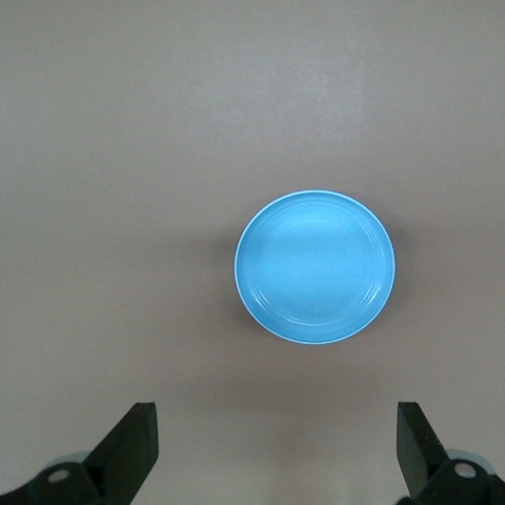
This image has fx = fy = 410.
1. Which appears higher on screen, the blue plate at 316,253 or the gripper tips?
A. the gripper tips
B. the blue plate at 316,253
B
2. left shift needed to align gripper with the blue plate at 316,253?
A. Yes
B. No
B
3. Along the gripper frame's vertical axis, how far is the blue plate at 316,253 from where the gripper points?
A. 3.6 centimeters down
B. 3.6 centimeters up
B
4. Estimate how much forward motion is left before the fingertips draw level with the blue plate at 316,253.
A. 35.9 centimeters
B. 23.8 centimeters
A
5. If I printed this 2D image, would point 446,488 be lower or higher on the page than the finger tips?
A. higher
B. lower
B
